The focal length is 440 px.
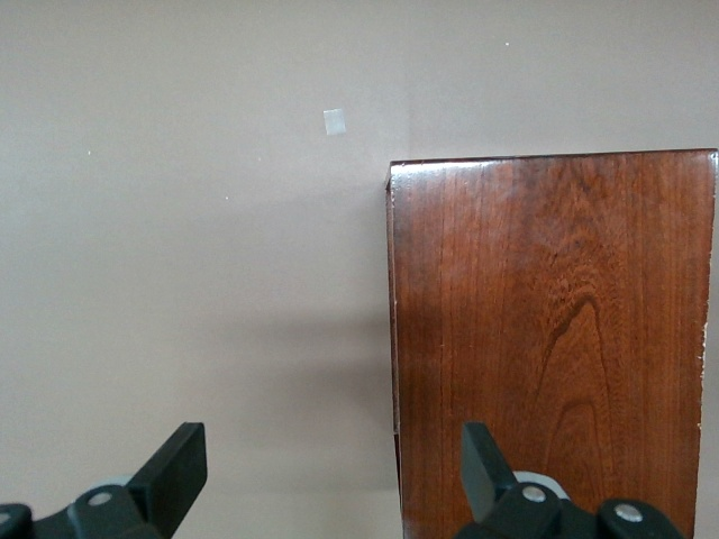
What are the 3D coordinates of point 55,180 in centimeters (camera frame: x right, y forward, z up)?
(-39.4, 55.2, 12.1)

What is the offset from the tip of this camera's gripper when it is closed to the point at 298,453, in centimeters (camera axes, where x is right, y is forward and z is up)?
(-7.9, 43.3, -18.4)

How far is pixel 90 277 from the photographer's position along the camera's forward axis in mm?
569

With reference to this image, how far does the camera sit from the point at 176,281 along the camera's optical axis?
1.862 ft

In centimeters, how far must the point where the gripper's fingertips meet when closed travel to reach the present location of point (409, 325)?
20.0

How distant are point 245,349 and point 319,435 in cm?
15.4

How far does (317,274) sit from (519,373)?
28.8 centimetres

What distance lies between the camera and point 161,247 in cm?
56.2

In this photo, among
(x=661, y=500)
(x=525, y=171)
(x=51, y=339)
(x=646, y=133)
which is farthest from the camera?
(x=51, y=339)

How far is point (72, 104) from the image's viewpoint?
0.539m

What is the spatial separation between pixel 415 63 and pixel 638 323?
381 millimetres

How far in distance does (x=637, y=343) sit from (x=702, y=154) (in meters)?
0.157

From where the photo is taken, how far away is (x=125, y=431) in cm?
59.7

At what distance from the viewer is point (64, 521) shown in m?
0.103

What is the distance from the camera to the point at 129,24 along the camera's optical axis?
0.526m

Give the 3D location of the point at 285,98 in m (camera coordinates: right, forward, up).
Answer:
(-0.095, 0.535, 0.217)

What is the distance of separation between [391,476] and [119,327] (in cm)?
42.1

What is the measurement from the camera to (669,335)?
35.6cm

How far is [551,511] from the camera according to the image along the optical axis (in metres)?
0.099

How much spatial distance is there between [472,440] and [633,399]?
30.4 cm

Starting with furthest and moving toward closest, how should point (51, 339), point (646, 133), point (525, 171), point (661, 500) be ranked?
point (51, 339) → point (646, 133) → point (661, 500) → point (525, 171)

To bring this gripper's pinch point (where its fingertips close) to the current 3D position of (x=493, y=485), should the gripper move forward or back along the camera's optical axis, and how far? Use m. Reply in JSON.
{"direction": "back", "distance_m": 0.051}

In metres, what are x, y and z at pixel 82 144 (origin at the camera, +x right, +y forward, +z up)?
(-0.355, 0.546, 0.165)

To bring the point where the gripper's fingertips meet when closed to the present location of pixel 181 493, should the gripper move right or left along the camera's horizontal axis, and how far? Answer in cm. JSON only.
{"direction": "left", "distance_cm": 4.5}

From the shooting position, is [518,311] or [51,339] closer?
[518,311]

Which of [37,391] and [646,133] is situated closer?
[646,133]
